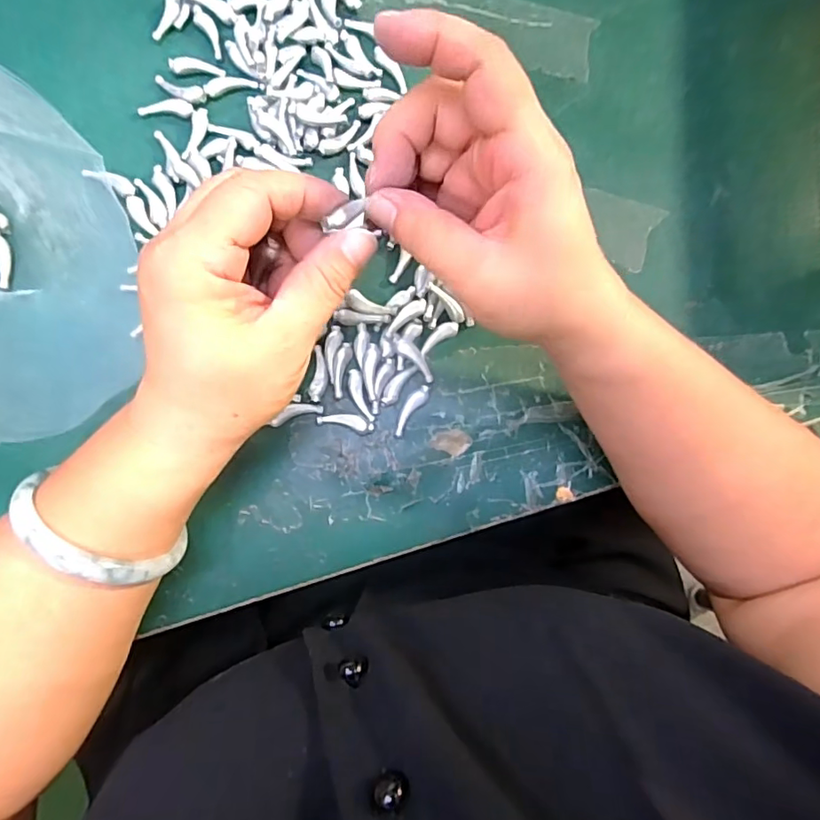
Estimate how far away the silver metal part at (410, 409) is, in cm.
28.9
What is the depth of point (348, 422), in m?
0.283
